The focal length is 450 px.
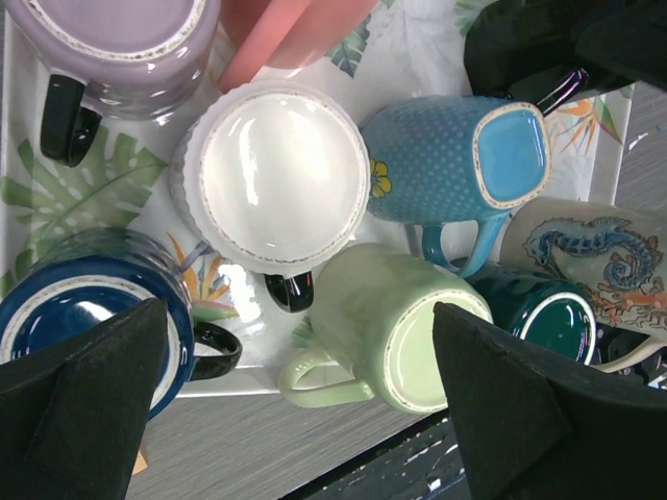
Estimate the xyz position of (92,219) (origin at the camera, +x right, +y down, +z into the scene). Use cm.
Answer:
(-13.9, -1.8, 24.9)

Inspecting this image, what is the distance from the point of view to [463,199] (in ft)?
0.766

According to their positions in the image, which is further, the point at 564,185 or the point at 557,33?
the point at 564,185

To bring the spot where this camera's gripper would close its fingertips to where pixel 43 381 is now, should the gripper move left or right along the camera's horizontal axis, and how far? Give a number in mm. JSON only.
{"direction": "left", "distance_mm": 40}

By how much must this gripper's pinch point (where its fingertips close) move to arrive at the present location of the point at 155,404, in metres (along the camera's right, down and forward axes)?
(-0.068, 0.050, 0.047)

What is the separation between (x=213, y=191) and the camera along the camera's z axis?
0.179m

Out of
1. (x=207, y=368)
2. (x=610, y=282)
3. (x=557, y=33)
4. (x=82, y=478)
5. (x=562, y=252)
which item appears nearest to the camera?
(x=82, y=478)

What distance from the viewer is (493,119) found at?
22.0 centimetres

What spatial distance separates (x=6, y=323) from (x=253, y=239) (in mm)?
103

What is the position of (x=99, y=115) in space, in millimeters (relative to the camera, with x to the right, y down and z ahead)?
(-124, -71, 230)

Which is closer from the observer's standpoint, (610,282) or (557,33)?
(557,33)

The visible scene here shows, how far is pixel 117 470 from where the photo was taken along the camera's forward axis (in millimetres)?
106

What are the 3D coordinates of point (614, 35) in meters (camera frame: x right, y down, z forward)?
(0.139, -0.107, 0.232)

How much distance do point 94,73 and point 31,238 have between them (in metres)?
0.119

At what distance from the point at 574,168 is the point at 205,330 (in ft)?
1.086

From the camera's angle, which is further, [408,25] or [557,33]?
[408,25]

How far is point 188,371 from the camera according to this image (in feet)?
0.664

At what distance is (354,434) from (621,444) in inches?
12.25

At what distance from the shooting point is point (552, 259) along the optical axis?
33.3 centimetres

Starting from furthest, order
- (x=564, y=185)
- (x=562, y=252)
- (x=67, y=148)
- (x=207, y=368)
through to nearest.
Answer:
(x=564, y=185)
(x=562, y=252)
(x=207, y=368)
(x=67, y=148)

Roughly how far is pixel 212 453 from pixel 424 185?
227mm

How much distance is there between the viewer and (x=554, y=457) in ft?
0.258

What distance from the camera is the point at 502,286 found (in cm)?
29.7

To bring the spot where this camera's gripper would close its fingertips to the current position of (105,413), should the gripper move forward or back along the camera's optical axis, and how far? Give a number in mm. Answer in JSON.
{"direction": "back", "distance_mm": 49}

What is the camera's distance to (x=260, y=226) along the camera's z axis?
19.0 centimetres

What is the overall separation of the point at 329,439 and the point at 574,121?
32.8cm

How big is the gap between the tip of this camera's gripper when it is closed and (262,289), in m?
0.150
